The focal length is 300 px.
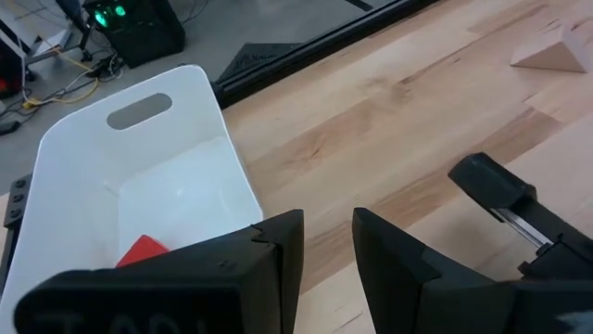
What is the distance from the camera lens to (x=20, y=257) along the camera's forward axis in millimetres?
171

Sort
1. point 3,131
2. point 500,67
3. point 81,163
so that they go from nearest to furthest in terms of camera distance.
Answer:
1. point 81,163
2. point 500,67
3. point 3,131

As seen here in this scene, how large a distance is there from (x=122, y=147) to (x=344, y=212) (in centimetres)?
21.1

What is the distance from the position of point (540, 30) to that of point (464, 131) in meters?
0.171

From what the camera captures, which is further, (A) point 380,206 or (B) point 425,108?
(B) point 425,108

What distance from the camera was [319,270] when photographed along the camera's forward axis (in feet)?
0.685

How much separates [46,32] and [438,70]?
144.60 inches

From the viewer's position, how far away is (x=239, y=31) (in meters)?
2.278

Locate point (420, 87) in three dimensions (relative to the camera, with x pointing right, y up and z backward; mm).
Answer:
(120, 82, -298)

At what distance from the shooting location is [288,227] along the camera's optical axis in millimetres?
87

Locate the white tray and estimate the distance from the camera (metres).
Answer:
[176, 176], 0.291 metres

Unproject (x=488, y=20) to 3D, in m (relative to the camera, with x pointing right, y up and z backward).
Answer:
(0.217, 0.172, -0.341)

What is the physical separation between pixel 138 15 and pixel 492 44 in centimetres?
241.9

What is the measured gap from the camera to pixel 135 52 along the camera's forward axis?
224.1 cm

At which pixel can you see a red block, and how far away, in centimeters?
(142, 250), 22.1 centimeters

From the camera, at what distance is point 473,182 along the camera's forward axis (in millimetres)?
150

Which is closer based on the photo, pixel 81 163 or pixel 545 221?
pixel 545 221

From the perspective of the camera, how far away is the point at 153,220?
26.4 centimetres

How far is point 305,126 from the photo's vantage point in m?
0.298
